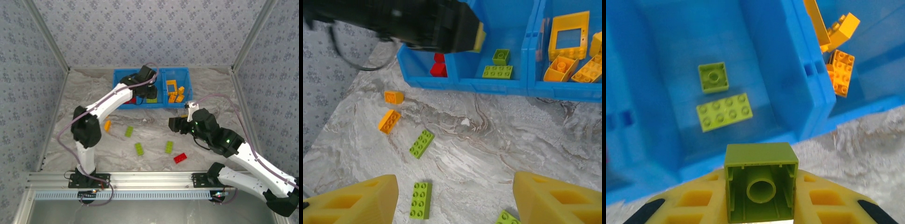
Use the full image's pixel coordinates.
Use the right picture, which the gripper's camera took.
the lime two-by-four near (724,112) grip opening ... 3 cm
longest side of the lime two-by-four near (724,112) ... 6 cm
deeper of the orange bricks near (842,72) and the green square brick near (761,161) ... the orange bricks
